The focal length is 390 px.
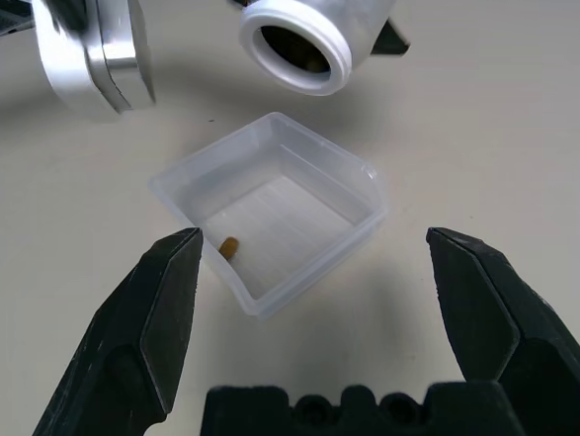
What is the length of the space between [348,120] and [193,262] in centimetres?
23.1

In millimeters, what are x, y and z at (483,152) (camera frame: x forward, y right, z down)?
(274, 136, -46)

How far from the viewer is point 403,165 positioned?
273 mm

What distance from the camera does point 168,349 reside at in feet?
0.30

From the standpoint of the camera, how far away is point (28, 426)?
0.17m

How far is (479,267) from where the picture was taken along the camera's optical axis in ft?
0.31

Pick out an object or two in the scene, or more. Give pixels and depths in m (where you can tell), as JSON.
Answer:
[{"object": "box", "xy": [270, 131]}, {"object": "bottle", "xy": [318, 21], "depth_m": 0.148}]

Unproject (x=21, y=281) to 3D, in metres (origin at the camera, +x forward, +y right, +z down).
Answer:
(0.222, -0.158, 0.037)

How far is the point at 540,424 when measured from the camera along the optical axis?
76mm

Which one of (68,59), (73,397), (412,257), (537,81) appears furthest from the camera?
(537,81)

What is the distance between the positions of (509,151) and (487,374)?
0.23 metres

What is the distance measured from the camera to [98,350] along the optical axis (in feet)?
0.24

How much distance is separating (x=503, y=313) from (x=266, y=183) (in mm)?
204

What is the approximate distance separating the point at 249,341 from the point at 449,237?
12.0 centimetres

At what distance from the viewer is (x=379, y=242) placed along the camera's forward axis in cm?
23.1

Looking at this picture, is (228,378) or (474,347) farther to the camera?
(228,378)

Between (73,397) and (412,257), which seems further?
(412,257)

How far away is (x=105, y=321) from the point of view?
0.08 meters
